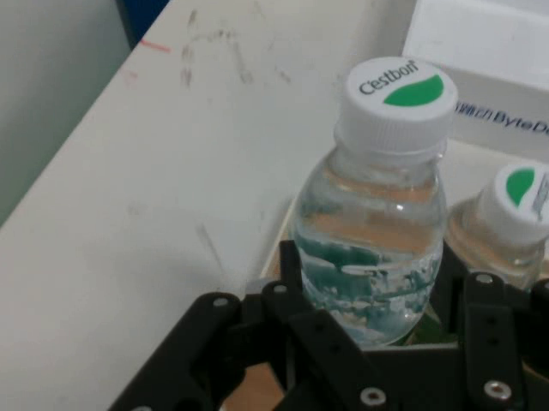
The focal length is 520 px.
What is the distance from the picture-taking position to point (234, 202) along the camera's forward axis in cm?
39.8

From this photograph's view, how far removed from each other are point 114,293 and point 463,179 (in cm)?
27.9

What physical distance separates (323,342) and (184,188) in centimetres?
30.9

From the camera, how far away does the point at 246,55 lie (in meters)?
0.48

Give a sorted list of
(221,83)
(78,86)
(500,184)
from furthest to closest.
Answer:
(78,86) → (221,83) → (500,184)

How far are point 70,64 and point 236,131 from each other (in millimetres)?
316

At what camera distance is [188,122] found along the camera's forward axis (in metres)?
0.44

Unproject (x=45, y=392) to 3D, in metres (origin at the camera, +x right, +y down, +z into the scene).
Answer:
(-0.141, 0.116, 0.321)

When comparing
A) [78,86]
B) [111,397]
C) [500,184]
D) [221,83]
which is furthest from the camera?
[78,86]

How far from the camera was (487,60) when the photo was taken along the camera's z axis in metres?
0.48

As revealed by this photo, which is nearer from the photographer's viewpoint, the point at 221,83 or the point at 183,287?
the point at 183,287

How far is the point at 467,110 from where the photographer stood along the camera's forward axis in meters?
0.41

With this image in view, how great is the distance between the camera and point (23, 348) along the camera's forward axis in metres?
0.34

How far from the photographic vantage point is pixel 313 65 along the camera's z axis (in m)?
0.48

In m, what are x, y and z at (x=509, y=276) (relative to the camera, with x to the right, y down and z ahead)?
(0.096, 0.029, 0.216)

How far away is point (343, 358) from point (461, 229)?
0.14 m

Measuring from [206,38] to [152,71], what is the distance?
0.208ft

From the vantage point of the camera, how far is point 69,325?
1.130 feet

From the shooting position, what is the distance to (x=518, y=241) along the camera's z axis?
20.8cm

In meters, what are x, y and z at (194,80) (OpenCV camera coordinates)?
(-0.072, -0.112, 0.466)

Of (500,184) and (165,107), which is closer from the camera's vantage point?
(500,184)

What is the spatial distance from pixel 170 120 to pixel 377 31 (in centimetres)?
22.2
